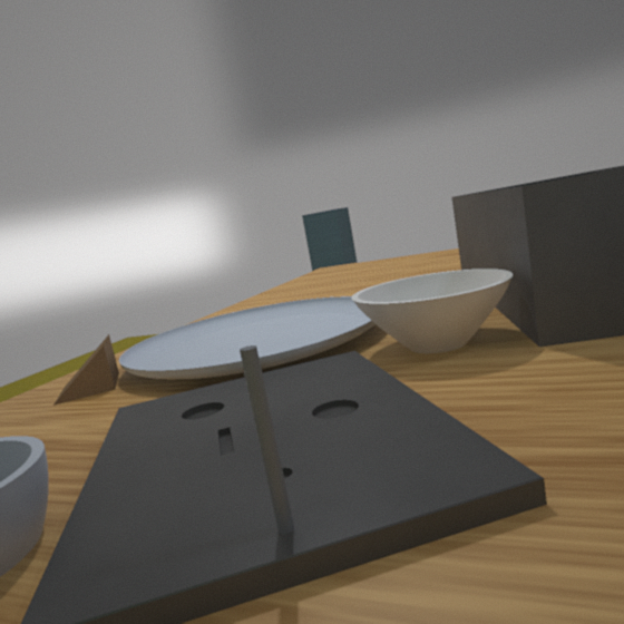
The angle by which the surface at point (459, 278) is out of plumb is 30 deg.
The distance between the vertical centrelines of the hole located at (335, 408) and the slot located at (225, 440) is 5.9 cm.
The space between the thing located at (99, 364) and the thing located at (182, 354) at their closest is 0.6 cm.
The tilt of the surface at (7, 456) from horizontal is 83 deg.
